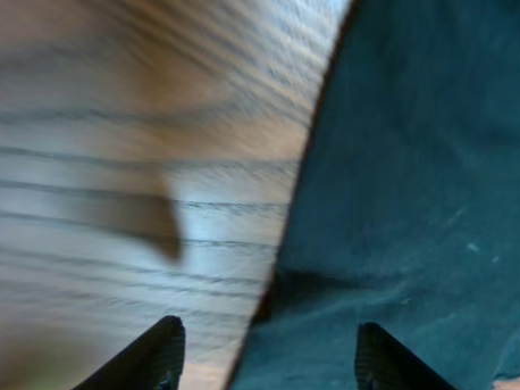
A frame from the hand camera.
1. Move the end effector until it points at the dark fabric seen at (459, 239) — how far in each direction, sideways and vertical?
6.2 centimeters to the right, 0.9 centimeters up
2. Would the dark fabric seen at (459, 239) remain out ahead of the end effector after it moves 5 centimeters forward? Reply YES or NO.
NO
